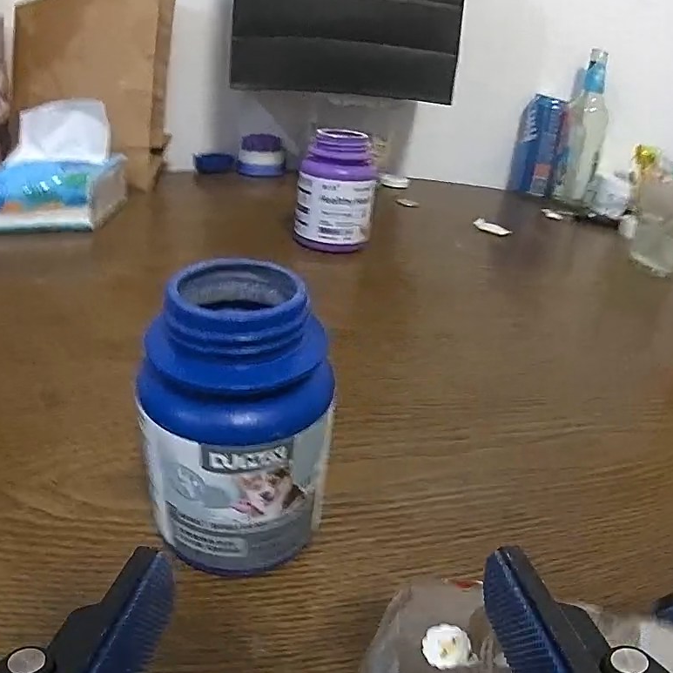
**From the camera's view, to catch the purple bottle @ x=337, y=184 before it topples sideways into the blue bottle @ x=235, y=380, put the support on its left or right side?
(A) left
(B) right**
A

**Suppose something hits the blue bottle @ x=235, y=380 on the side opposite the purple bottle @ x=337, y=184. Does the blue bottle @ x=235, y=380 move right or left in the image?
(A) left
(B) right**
B

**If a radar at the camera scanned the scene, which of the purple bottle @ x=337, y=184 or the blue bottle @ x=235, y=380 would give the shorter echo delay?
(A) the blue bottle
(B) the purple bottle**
A

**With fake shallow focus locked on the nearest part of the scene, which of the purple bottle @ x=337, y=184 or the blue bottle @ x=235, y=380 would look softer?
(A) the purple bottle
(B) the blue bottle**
A

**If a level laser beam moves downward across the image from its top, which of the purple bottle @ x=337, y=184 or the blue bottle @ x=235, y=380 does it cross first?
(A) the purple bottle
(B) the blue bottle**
A

